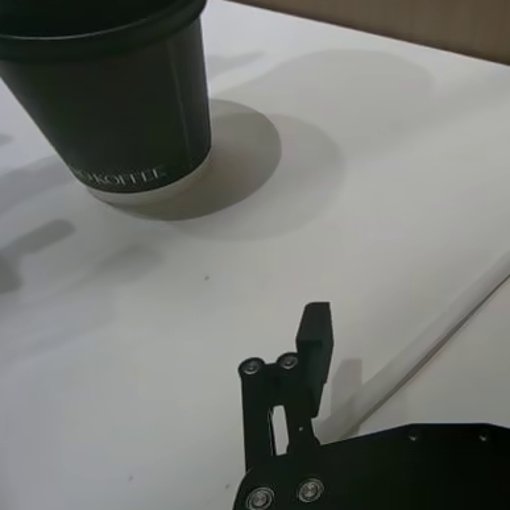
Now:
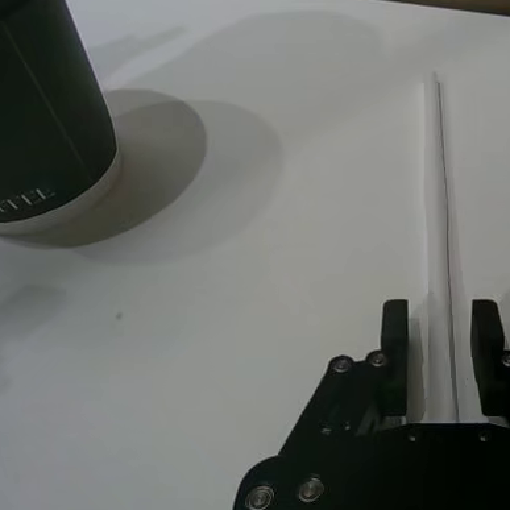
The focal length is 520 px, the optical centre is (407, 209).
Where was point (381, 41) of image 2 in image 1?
[432, 82]
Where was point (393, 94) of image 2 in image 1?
[439, 127]
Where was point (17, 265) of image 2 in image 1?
[125, 229]
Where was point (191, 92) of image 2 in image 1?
[270, 108]
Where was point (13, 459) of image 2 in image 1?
[119, 375]
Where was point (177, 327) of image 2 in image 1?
[250, 293]
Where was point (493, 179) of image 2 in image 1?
out of view
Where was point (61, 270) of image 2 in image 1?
[159, 237]
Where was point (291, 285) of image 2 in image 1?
[344, 271]
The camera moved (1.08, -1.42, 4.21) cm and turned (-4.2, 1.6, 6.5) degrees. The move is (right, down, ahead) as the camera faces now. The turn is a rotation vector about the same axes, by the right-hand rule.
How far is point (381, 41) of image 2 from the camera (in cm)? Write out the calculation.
Same point in image 1: (432, 82)
Lens distortion: small
Corrected for the turn = (432, 82) rotated by (4.2, -1.6, -6.5) degrees = (401, 40)
Disparity in x = 401 - 381 = 20 px
Pixels from centre = 401 - 407 = -6 px
Depth = (focal length × move right - pixels from centre × move ahead) / disparity = (520 × 1.08 - (-6) × 4.21) / 20 = (561.6 - (-25.26)) / 20 = 586.86 / 20 = 29.3 cm
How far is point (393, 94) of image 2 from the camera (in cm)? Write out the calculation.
Same point in image 1: (439, 127)
Lens distortion: small
Corrected for the turn = (439, 127) rotated by (4.2, -1.6, -6.5) degrees = (413, 85)
Disparity in x = 413 - 393 = 20 px
Pixels from centre = 413 - 407 = 6 px
Depth = (focal length × move right - pixels from centre × move ahead) / disparity = (520 × 1.08 - 6 × 4.21) / 20 = (561.6 - 25.26) / 20 = 536.34 / 20 = 26.8 cm
